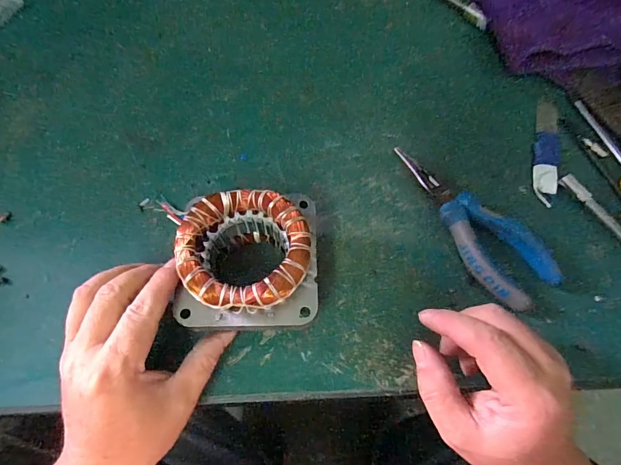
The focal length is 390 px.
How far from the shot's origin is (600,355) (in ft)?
0.90

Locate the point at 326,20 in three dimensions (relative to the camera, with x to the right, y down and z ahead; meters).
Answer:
(0.017, -0.230, 0.424)

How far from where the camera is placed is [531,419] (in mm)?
200

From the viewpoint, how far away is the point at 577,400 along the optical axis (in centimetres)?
95.0

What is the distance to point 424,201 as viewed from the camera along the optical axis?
323mm

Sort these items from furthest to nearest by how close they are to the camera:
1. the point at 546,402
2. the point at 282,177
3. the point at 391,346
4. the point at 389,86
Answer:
the point at 389,86 > the point at 282,177 > the point at 391,346 > the point at 546,402

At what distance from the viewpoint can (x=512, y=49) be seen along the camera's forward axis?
0.39 metres

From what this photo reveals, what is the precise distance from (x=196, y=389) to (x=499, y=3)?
460 mm

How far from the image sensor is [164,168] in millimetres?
346

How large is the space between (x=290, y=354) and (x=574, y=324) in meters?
0.20

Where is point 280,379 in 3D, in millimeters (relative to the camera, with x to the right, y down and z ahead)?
(-21, 101, 268)

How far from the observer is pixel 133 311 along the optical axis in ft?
0.73

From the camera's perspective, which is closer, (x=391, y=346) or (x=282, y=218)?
(x=282, y=218)

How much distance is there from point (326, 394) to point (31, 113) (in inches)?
14.44

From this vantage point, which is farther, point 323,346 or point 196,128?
point 196,128

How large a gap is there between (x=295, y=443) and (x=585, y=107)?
466 millimetres

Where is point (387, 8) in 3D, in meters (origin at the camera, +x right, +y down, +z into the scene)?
(0.084, -0.246, 0.431)

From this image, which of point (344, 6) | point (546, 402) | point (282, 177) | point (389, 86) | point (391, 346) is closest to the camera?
point (546, 402)

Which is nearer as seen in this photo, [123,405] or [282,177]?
[123,405]

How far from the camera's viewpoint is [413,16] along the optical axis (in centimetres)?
42.3

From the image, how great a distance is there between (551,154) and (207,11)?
376 mm

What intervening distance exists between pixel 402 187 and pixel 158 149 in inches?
8.67

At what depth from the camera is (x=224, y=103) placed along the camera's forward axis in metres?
0.37
